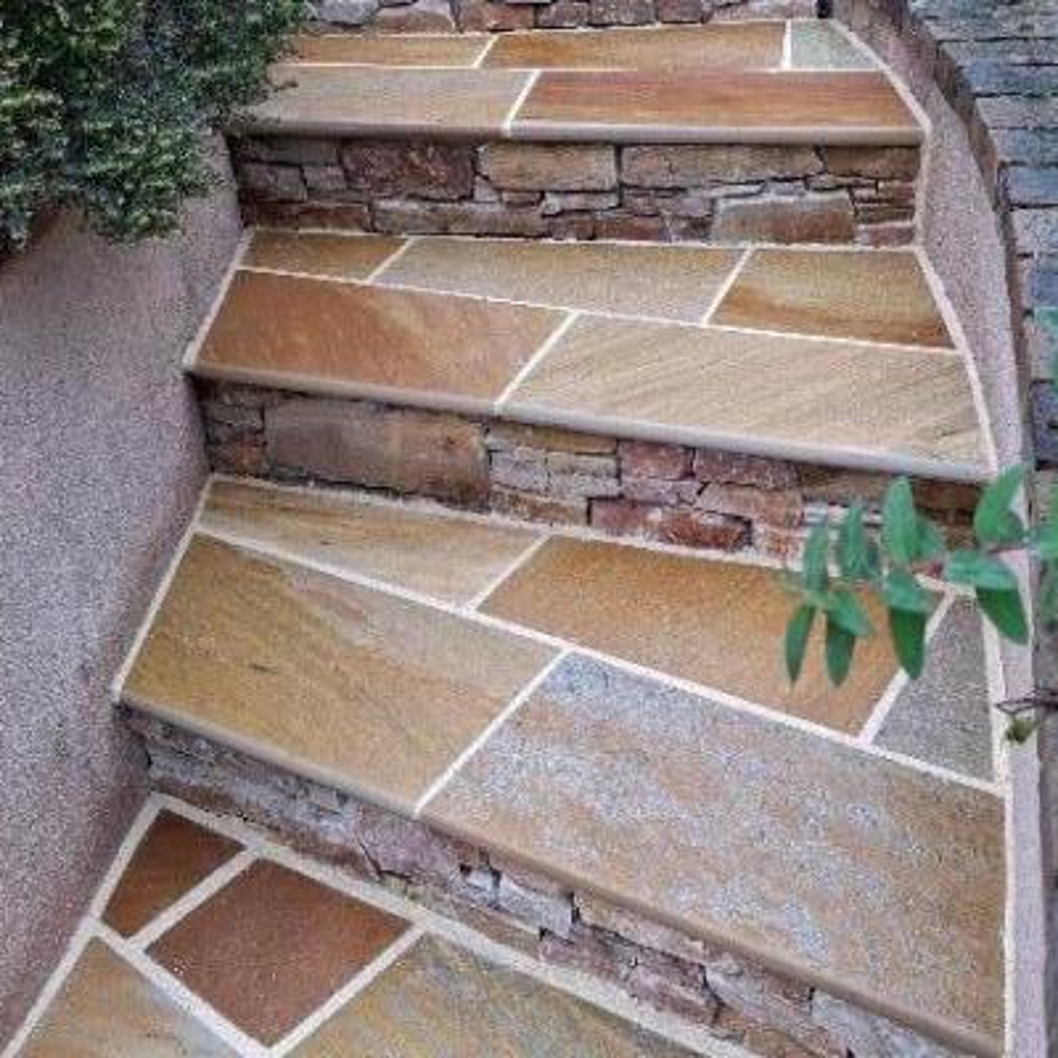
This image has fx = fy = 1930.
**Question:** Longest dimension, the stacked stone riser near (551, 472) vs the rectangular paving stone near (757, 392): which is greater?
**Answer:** The stacked stone riser.

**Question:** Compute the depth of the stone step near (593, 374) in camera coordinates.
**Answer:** 2.4 m.

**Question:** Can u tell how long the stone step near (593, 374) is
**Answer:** 1.0 m.

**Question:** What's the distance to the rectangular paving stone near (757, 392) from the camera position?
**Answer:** 2.3 m.

